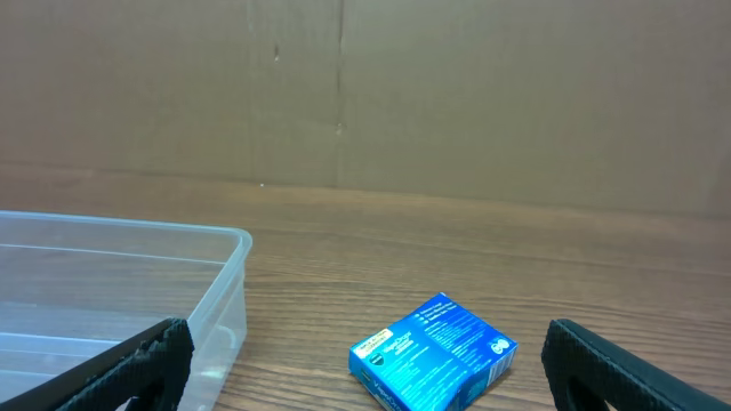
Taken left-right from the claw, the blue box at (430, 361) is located 5.0cm to the right.
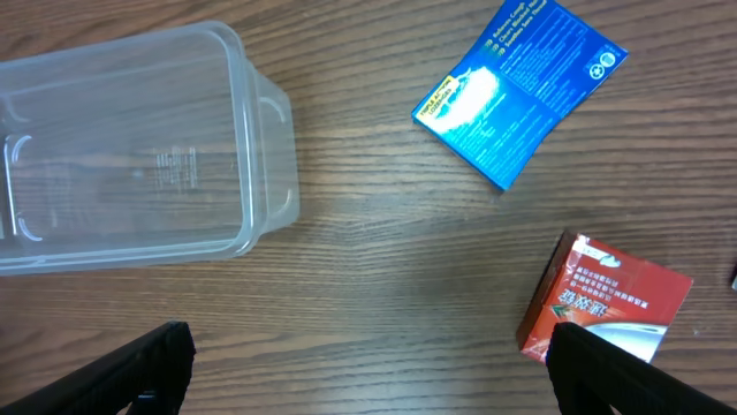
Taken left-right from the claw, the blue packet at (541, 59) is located 11.0cm to the right.
